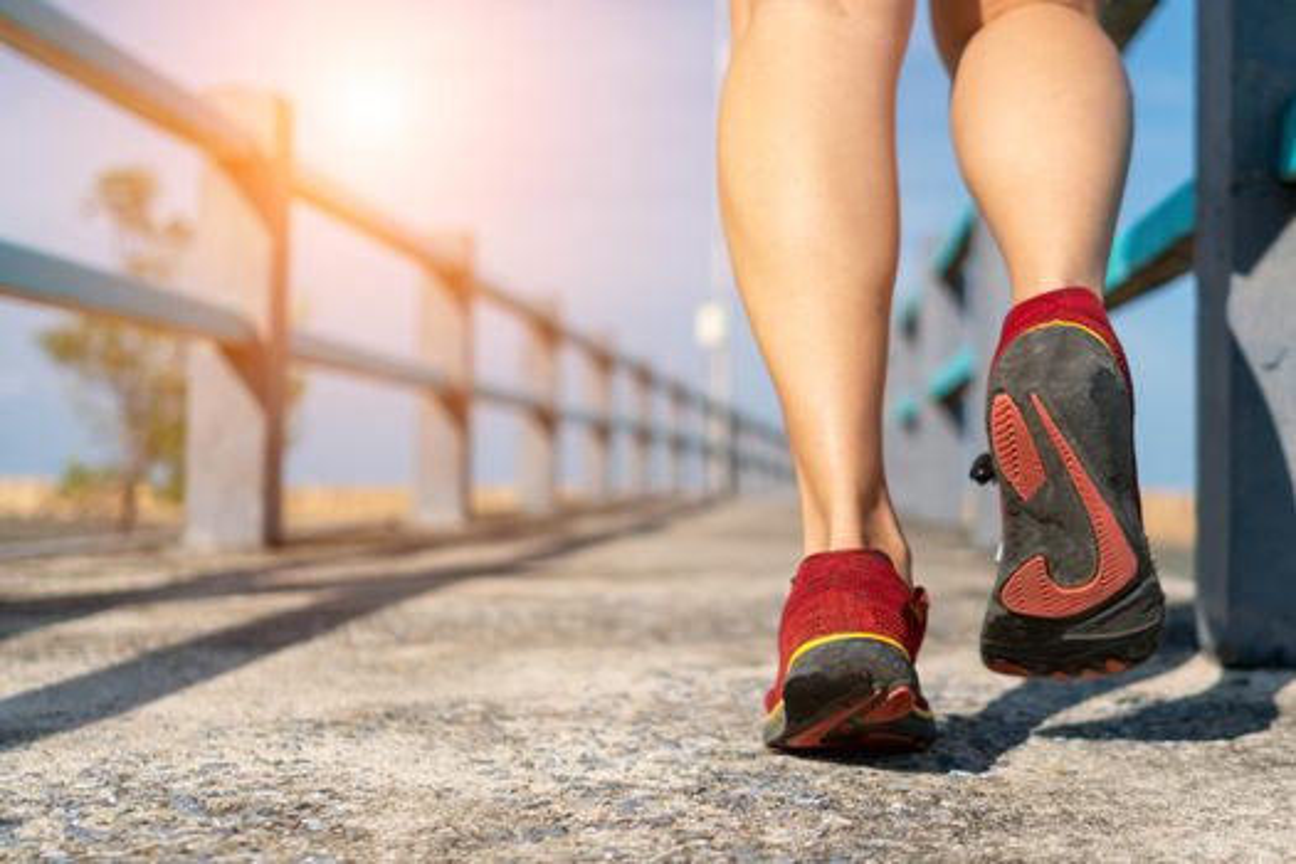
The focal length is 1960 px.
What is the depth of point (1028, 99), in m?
1.22
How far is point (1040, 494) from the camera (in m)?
1.09
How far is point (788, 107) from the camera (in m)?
1.18
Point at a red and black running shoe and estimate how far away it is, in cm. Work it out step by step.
Position in the image: (1065, 497)
Edge pixels: (1060, 290), (1075, 675)
Size in pixels = √((1075 - 1060)² + (675 - 290)²) = 385 px
Actual size ≈ 21.5 cm
Distance from the camera = focal length · actual size / size in pixels = 1960 · 21.5 / 385 = 109.5 cm
